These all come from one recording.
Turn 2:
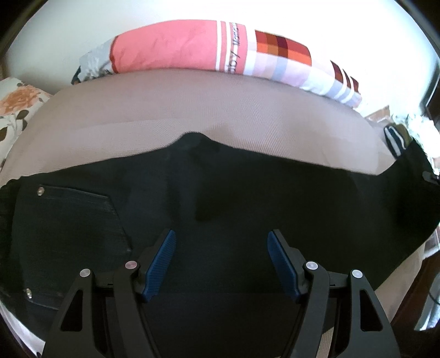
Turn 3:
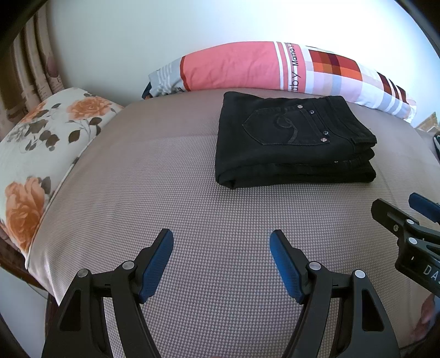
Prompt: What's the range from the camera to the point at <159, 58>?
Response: About 45.6cm.

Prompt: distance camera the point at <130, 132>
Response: About 36.7cm.

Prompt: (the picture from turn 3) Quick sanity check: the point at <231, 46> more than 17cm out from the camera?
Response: Yep.

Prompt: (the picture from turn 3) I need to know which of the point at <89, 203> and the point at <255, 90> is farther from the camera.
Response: The point at <255, 90>.

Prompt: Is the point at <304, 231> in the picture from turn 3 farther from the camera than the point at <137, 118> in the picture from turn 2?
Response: Nope.

